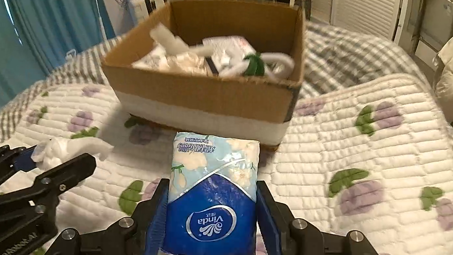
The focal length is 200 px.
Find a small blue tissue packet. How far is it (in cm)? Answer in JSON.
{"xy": [210, 217], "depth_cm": 9.6}
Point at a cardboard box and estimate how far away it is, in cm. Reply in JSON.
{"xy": [235, 107], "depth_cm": 18.5}
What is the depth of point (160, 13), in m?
0.279
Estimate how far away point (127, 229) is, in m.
0.069
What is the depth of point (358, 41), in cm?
24.6
